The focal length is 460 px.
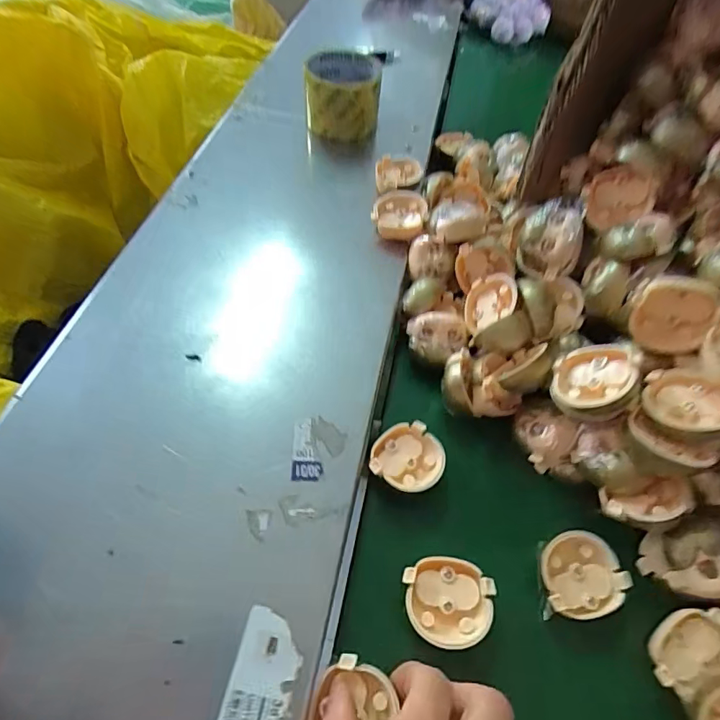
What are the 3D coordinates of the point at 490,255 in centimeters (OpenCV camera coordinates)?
(10.3, -8.3, 36.2)

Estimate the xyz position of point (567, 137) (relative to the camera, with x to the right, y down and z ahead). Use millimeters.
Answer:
(170, -182, 374)

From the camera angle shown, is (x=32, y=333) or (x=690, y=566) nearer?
(x=690, y=566)

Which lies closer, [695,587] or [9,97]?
[695,587]

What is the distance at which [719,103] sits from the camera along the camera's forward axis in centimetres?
29.3

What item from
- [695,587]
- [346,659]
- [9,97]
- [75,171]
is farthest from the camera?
[75,171]

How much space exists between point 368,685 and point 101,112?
33.01 inches

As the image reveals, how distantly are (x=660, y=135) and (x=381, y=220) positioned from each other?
21.7 centimetres

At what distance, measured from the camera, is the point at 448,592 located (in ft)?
0.90

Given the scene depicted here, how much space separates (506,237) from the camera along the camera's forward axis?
40.0cm

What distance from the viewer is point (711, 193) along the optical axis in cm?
31.4

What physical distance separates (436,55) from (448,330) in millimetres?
542

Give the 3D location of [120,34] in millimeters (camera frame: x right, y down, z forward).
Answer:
(-421, -573, 805)

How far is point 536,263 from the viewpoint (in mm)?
365

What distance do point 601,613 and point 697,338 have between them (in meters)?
0.18

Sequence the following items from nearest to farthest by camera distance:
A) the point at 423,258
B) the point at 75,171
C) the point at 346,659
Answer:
the point at 346,659 → the point at 423,258 → the point at 75,171

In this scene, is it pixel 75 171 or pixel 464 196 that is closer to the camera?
pixel 464 196

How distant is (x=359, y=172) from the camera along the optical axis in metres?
0.46

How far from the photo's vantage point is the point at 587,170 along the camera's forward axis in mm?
372

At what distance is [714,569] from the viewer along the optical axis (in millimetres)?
268

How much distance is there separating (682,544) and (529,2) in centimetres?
77.9

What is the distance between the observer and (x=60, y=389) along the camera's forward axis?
57.9 centimetres

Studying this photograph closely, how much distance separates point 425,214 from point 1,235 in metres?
0.66
